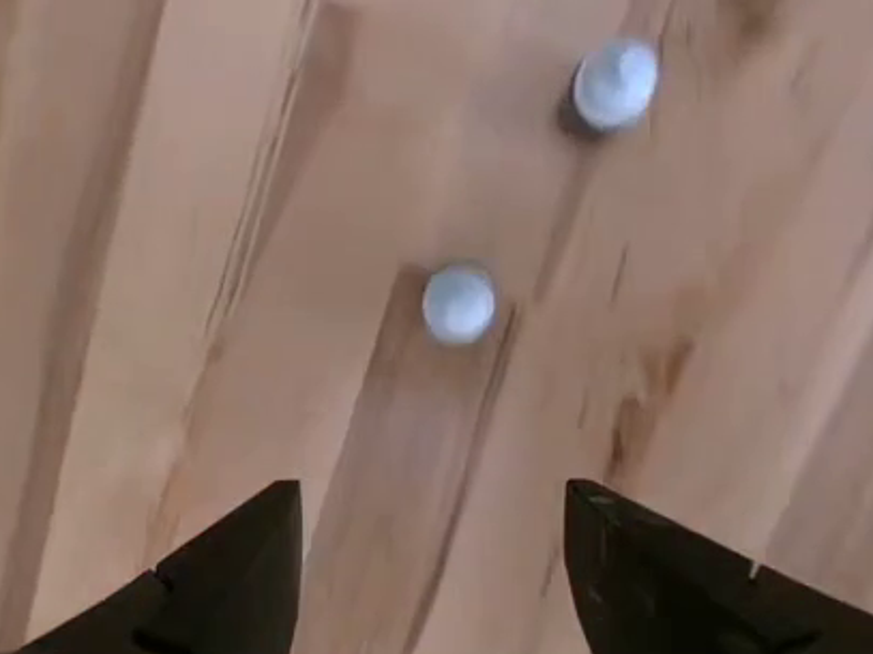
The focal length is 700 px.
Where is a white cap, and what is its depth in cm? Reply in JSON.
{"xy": [616, 73], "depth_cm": 15.1}
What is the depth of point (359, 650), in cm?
24.6
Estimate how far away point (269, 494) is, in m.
0.098
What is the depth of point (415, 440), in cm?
22.8
